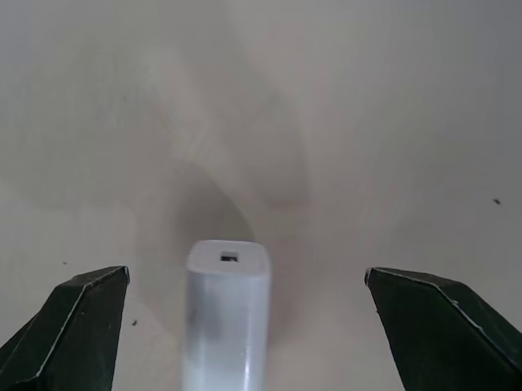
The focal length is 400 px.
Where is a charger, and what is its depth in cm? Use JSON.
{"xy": [227, 343], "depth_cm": 10.3}
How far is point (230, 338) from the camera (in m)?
0.103
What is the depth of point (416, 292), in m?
0.083
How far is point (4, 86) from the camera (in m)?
0.131
